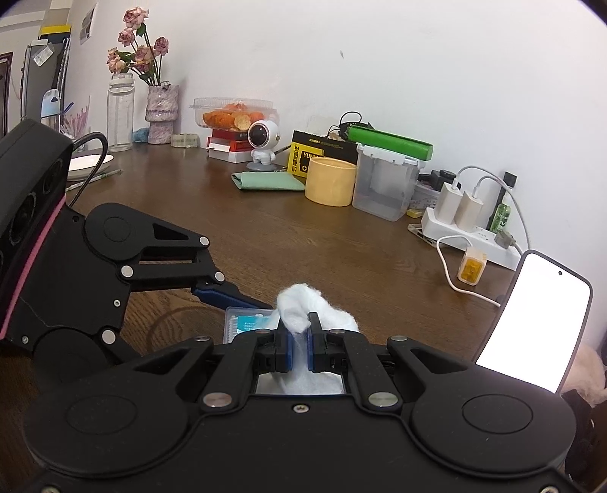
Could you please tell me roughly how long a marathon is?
About 42.2 kilometres.
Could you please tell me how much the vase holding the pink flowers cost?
I'm sorry, but I can't tell the vase's price from a photo.
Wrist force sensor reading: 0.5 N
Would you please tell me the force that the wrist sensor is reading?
0.5 N
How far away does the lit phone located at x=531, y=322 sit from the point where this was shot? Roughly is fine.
0.14 meters
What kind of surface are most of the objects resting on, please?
They are resting on a dark brown tabletop.
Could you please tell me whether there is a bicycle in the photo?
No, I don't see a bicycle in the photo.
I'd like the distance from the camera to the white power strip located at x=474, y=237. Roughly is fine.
0.41 meters
